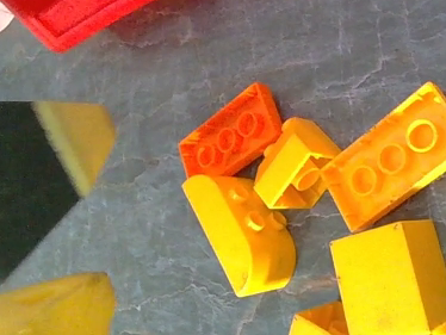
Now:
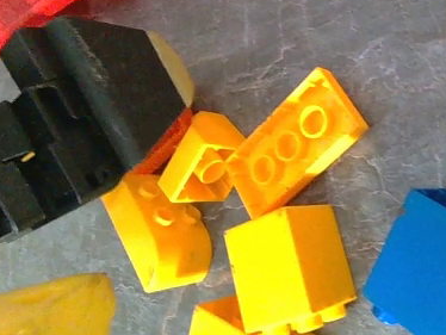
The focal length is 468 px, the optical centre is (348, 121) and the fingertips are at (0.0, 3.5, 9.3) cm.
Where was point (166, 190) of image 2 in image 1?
[263, 195]
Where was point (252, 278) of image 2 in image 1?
[361, 291]
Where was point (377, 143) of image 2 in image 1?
out of view
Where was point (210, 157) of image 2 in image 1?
[308, 165]
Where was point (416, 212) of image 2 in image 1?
out of view
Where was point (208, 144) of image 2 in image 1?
[311, 152]
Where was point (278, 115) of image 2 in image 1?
[382, 126]
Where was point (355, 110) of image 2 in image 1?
out of view
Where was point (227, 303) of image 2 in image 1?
[319, 312]
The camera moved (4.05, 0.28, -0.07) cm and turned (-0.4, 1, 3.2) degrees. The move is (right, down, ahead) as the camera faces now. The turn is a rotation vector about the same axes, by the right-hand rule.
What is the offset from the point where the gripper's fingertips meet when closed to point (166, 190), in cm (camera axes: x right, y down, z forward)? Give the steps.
Match in image 1: (263, 195)
Lens distortion: small
With the camera's turn undone = (263, 195) rotated by (0.4, -1, -3.2) degrees = (259, 197)
Parallax in x = 259 - 166 = 93 px
Pixels from centre = 259 - 348 = -89 px
Depth = (focal length · move right - pixels from centre · move ahead) / parallax = (468 · 4.05 - (-89) · (-0.07)) / 93 = (1895.4 - 6.23) / 93 = 1889.17 / 93 = 20.3 cm
Right of the camera = (x - centre x) · depth / focal length = (166 - 348) · 20.3 / 468 = -7.9 cm
Down from the camera = (y - centre y) · depth / focal length = (190 - 121) · 20.3 / 468 = 3.0 cm
From the fingertips = (right, down, depth) - fingertips = (-7.9, 3.0, 20.3) - (0.0, 3.5, 9.3) = (-7.9, -0.5, 11.0) cm
Between the fingers? no
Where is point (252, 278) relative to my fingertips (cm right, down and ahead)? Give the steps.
Match in image 1: (361, 291)
Lens distortion: small
With the camera's turn undone = (361, 291) rotated by (0.4, -1, -3.2) degrees = (362, 286)
Parallax in x = 362 - 252 = 110 px
Pixels from centre = 362 - 348 = 14 px
Depth = (focal length · move right - pixels from centre · move ahead) / parallax = (468 · 4.05 - 14 · (-0.07)) / 110 = (1895.4 - (-0.98)) / 110 = 1896.38 / 110 = 17.2 cm
Right of the camera = (x - centre x) · depth / focal length = (252 - 348) · 17.2 / 468 = -3.5 cm
Down from the camera = (y - centre y) · depth / focal length = (278 - 121) · 17.2 / 468 = 5.8 cm
From the fingertips = (right, down, depth) - fingertips = (-3.5, 5.8, 17.2) - (0.0, 3.5, 9.3) = (-3.5, 2.3, 7.9) cm
Between the fingers? no
